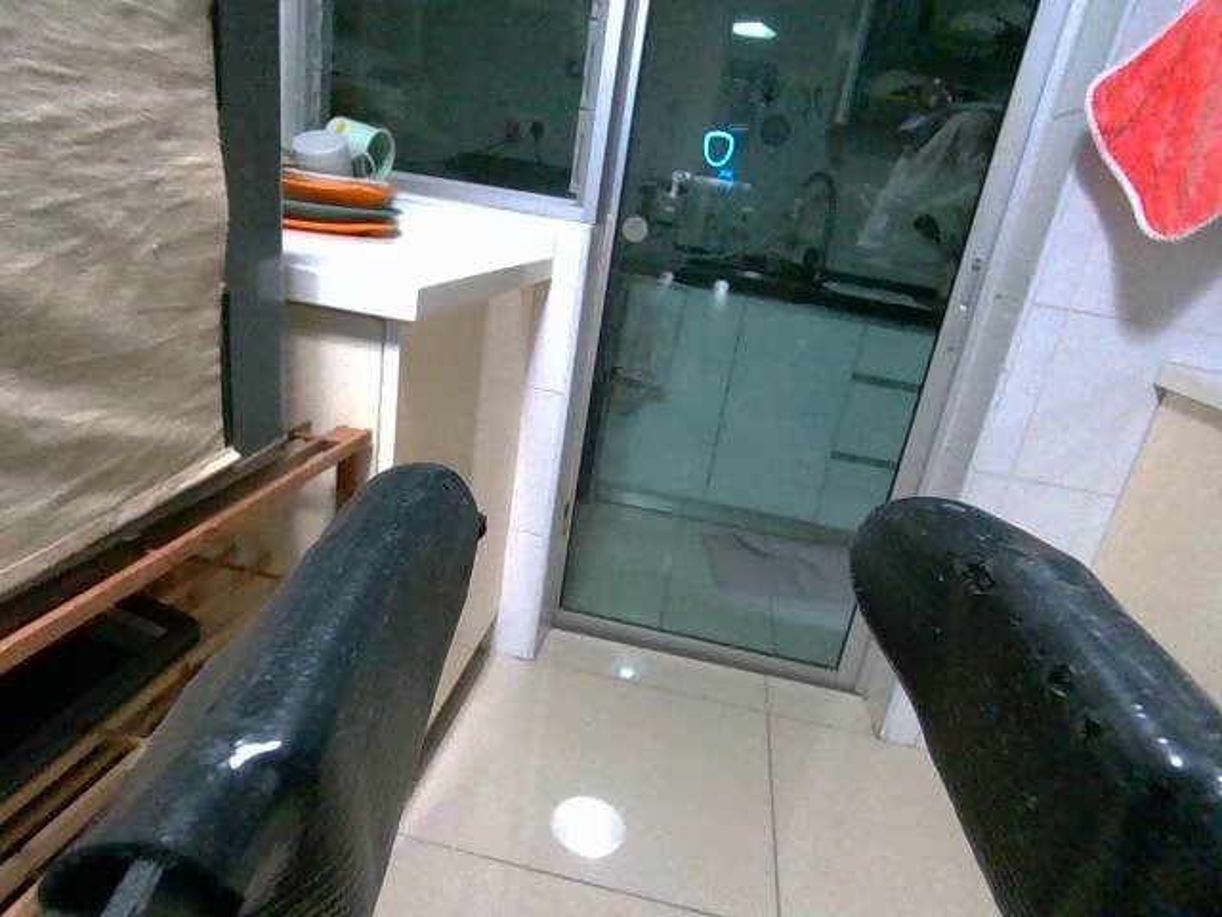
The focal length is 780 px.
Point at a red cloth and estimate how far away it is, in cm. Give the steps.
Position in the image: (1156, 106)
Endpoints: (1154, 39), (1154, 237)
Apparent size = 237 - 39 = 198 px
True size ≈ 24.1 cm
Depth = focal length · true size / apparent size = 780 · 24.1 / 198 = 94.9 cm
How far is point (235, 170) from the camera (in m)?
0.545
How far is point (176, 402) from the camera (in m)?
0.526
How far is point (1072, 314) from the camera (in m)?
1.053
